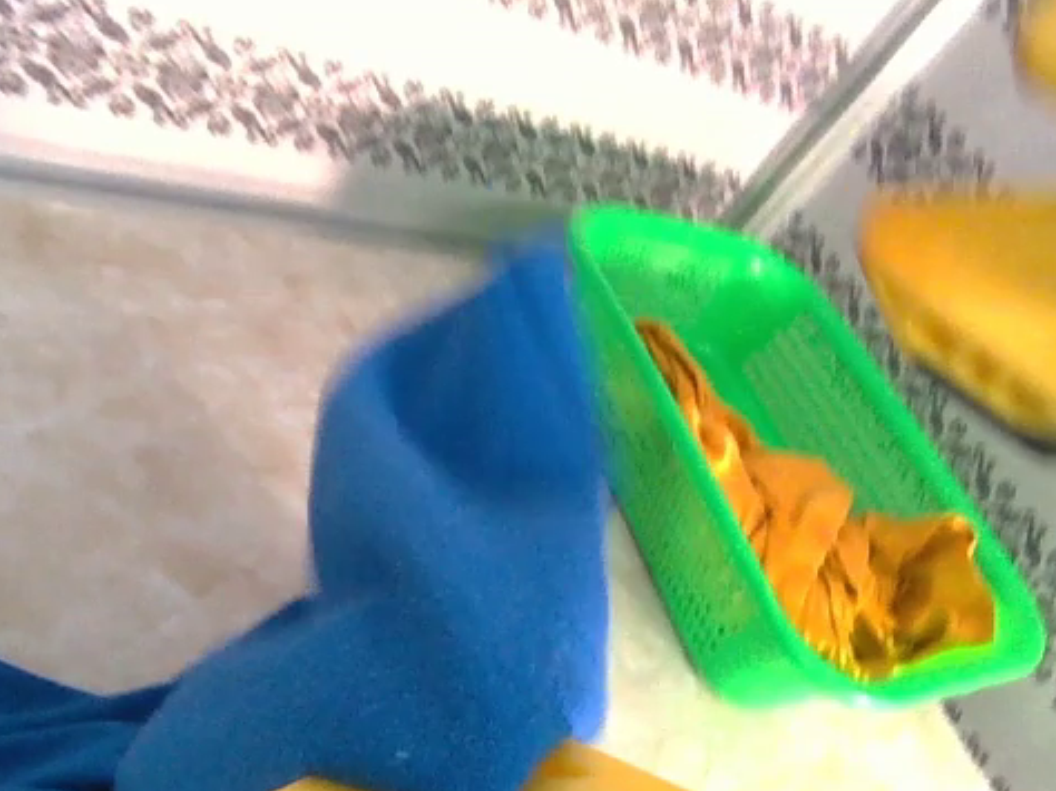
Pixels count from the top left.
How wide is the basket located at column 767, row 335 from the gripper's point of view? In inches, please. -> approximately 14.1 inches
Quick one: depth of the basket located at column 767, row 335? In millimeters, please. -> approximately 730 millimeters
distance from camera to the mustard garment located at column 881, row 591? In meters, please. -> approximately 0.590 meters
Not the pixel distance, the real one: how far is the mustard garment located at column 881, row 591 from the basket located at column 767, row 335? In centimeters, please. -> approximately 23.9 centimeters
